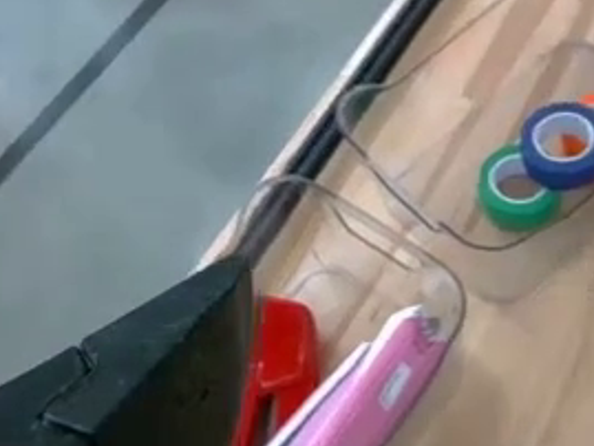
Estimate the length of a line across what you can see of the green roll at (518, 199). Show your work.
True size ≈ 6.1 cm
Endpoints: (486, 162), (541, 226)
Size in the image = sqrt((541 - 486)^2 + (226 - 162)^2) = 84 px
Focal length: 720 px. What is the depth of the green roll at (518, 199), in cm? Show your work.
Distance from the camera = focal length * true size / size in the image = 720 * 6.1 / 84 = 52.3 cm
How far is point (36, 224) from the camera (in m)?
1.780
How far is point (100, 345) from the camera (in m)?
0.075
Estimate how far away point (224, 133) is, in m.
1.808
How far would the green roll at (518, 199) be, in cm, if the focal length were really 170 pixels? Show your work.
Distance from the camera = focal length * true size / size in the image = 170 * 6.1 / 84 = 12.3 cm
